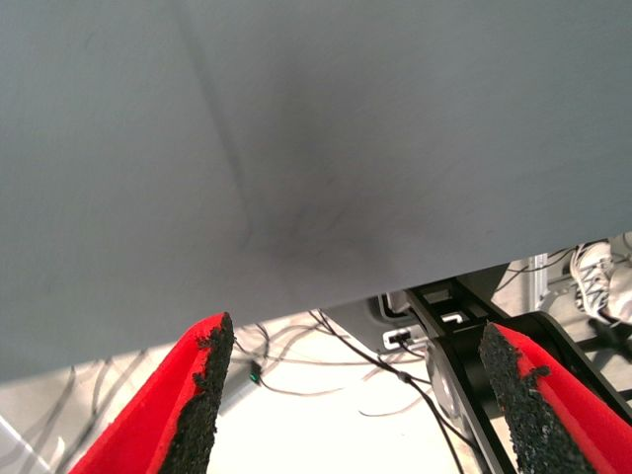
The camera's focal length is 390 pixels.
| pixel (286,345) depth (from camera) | 1343 mm. |
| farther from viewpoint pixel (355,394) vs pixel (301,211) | Pixel (355,394). |
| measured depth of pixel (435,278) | 245 mm. |
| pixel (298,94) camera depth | 186 mm. |
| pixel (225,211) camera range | 209 mm. |
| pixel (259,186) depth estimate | 205 mm. |
